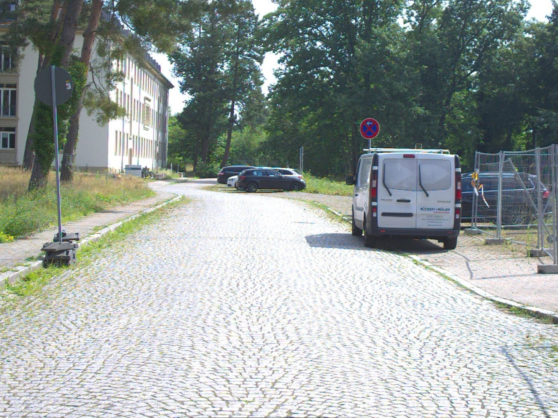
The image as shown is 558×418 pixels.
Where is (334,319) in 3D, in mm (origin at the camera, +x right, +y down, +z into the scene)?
(564, 1105, 12054)

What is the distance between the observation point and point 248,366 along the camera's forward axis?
914 centimetres

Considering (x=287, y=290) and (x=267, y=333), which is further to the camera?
(x=287, y=290)

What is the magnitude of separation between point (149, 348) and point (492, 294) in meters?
6.89

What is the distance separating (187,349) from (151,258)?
8.98 meters

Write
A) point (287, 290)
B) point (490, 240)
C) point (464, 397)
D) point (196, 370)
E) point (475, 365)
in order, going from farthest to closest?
1. point (490, 240)
2. point (287, 290)
3. point (475, 365)
4. point (196, 370)
5. point (464, 397)

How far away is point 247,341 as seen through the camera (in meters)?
10.4

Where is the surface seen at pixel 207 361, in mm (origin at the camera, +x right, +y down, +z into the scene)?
(-559, 1183, 9296)

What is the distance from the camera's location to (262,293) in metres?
14.1

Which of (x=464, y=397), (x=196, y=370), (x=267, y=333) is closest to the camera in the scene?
(x=464, y=397)

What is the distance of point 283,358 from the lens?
9527 millimetres

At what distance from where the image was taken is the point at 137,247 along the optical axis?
21128mm

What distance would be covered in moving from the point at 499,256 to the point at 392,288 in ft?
22.9

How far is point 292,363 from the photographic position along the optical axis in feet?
30.8

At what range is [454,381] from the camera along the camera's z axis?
8.81m

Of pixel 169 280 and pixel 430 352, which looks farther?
pixel 169 280

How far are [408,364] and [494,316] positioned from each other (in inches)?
155

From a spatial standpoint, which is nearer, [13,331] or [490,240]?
[13,331]

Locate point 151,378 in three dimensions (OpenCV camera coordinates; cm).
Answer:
(-91, 121, 854)

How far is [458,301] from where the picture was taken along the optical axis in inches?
575

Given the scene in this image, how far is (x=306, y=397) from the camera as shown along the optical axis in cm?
795

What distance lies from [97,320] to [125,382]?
10.9ft

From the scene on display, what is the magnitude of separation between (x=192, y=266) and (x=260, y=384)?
29.5ft
